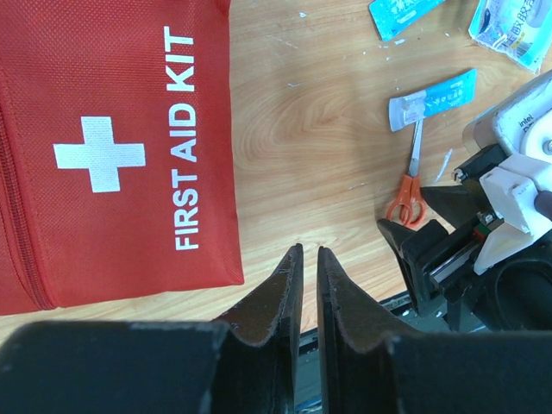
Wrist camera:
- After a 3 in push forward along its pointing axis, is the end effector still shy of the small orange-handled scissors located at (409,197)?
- Yes
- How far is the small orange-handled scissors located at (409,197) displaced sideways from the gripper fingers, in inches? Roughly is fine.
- Right by 3 in
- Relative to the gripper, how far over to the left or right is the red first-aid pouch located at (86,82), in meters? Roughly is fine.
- Left by 0.09 m
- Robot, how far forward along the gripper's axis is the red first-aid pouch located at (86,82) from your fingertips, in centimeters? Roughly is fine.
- 6 cm
